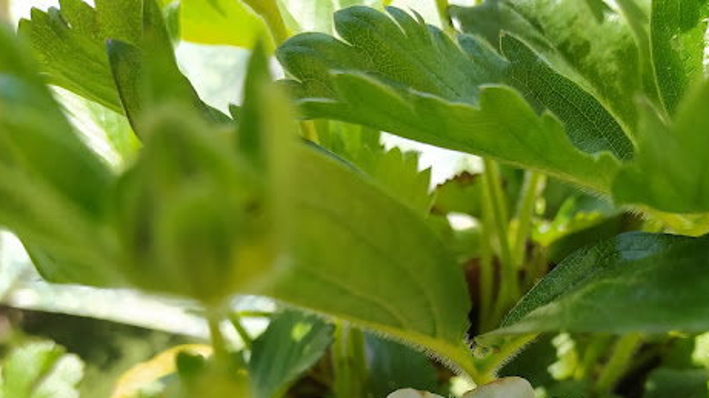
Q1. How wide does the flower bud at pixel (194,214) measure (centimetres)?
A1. 1.2

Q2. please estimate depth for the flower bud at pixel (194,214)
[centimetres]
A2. 9.4

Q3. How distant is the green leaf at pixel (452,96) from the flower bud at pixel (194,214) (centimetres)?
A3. 6.8

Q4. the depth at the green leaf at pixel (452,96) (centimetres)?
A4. 15.3

